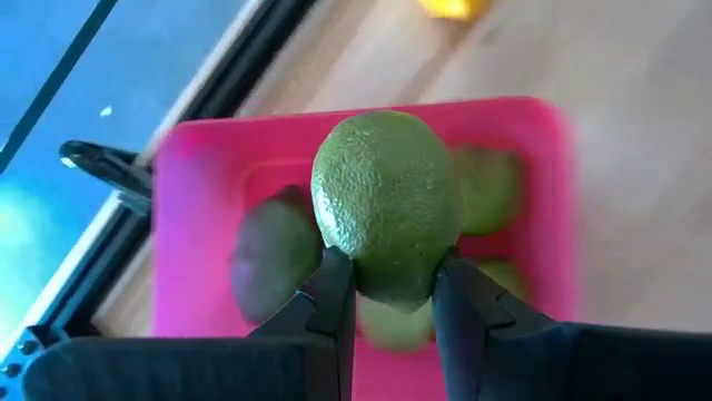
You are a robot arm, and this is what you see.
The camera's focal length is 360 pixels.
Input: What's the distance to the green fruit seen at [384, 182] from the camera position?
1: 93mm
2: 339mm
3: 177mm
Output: 1
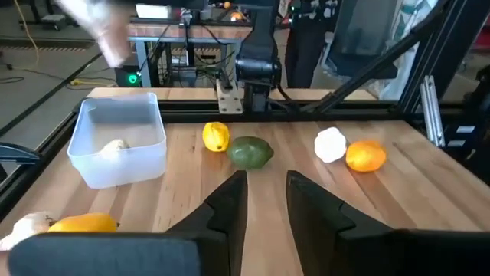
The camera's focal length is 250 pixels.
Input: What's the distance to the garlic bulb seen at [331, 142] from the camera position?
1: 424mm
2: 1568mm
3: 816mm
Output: 1
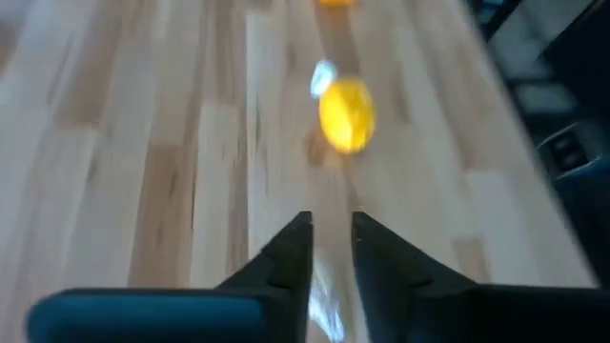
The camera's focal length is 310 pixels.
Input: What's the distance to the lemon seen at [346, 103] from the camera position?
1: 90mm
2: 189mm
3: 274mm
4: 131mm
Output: 3
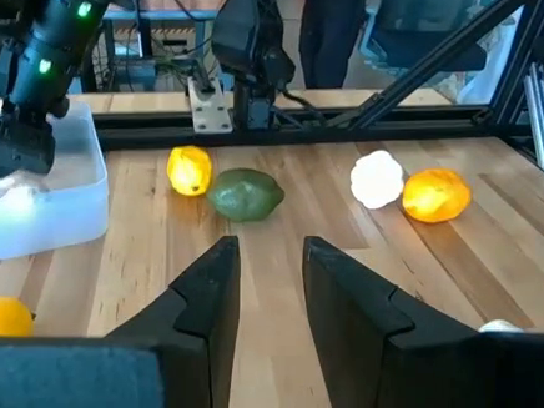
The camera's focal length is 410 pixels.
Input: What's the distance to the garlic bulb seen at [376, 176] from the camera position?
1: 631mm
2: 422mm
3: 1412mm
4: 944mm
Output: 2
